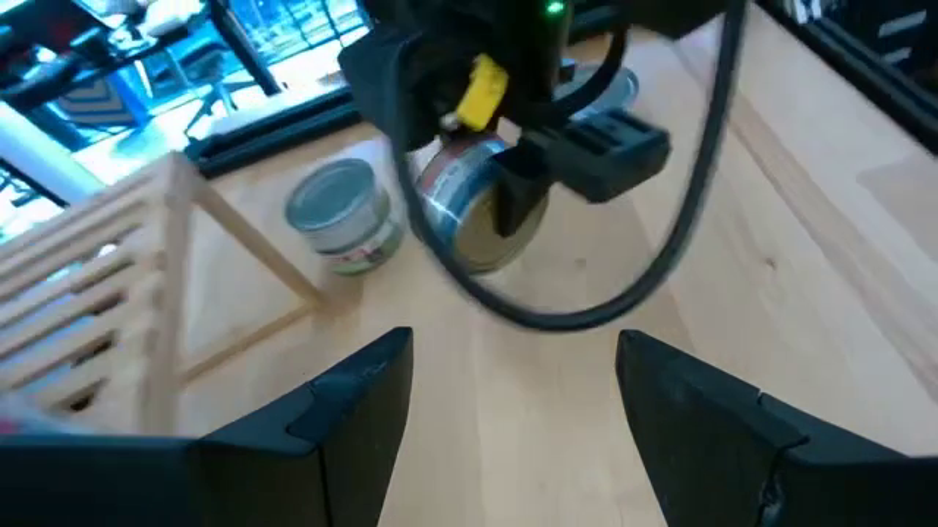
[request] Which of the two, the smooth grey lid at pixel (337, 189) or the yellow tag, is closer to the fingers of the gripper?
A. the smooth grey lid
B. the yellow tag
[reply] B
